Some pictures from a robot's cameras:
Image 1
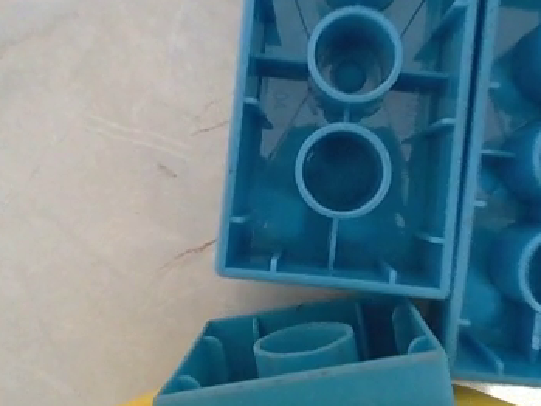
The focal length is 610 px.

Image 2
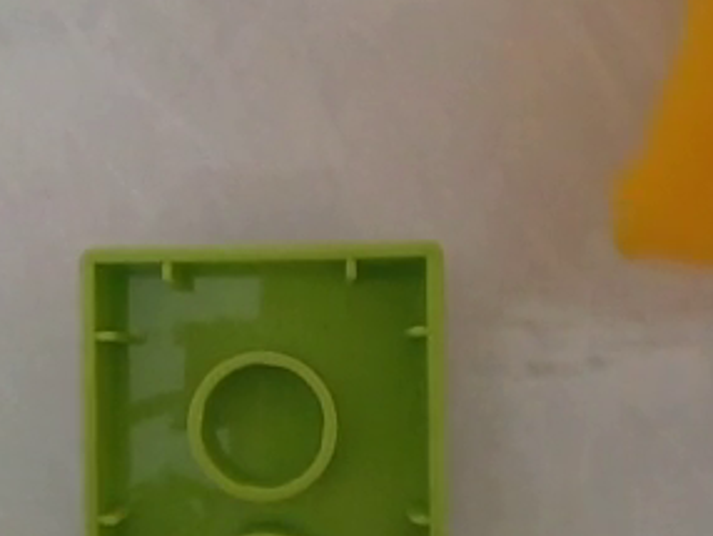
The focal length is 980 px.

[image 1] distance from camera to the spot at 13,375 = 10.8 cm
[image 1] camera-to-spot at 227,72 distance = 10.5 cm
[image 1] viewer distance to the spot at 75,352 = 10.7 cm
